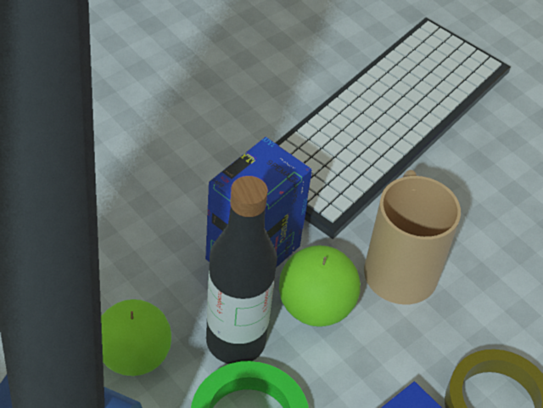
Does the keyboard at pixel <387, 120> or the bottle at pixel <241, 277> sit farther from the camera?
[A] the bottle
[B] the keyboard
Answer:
B
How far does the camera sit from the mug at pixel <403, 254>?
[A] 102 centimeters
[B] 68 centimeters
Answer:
A
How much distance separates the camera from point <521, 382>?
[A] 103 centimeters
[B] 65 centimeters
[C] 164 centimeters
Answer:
A
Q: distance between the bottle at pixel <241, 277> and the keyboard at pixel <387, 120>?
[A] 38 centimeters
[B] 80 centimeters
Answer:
A
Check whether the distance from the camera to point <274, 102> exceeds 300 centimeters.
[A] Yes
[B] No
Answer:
B
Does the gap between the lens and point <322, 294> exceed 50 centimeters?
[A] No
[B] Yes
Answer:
B
